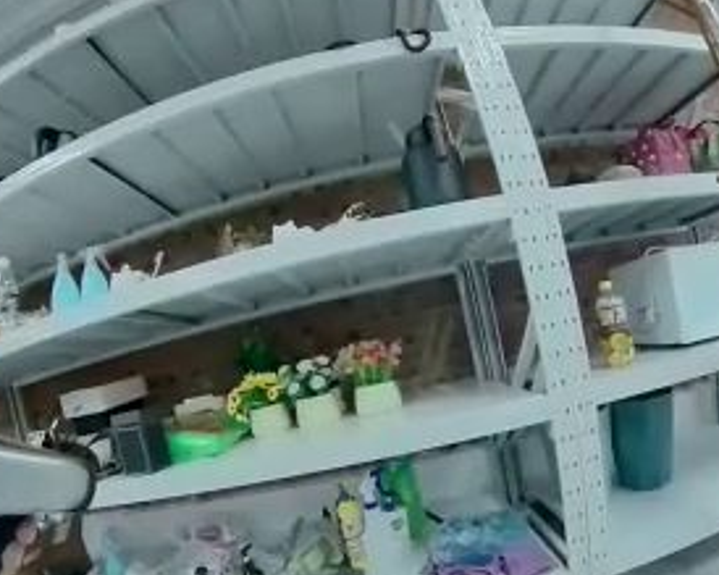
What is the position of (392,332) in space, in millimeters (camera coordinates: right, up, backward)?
(119, -159, -1430)

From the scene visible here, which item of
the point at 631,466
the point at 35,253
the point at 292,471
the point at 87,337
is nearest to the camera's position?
the point at 292,471

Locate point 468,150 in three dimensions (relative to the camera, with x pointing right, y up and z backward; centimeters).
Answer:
(39.0, 50.9, -144.3)

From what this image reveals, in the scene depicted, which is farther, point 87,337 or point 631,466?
point 87,337

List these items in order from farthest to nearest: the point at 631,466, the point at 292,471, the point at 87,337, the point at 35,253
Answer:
the point at 35,253 > the point at 87,337 > the point at 631,466 > the point at 292,471

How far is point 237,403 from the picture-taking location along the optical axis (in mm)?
994

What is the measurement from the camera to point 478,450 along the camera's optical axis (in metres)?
1.320

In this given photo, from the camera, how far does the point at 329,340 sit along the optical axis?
1.425 m

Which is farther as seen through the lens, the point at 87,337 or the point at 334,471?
the point at 334,471

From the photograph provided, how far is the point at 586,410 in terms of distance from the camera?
2.395 feet

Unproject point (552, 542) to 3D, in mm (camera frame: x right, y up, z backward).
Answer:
(560, -702, -898)

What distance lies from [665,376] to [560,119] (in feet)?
3.306

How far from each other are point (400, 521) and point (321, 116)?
1.132 metres

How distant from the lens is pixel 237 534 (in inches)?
47.42

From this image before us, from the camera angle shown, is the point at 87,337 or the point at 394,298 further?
the point at 394,298

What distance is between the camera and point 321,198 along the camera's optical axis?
1514mm

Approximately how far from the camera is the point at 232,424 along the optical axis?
3.377 feet

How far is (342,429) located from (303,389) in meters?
0.168

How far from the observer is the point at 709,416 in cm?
127.1

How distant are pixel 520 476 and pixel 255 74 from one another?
144.6 centimetres

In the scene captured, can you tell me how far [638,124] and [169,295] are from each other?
1765 mm

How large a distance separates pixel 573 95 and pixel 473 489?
1406 mm

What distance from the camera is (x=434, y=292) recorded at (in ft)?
4.749
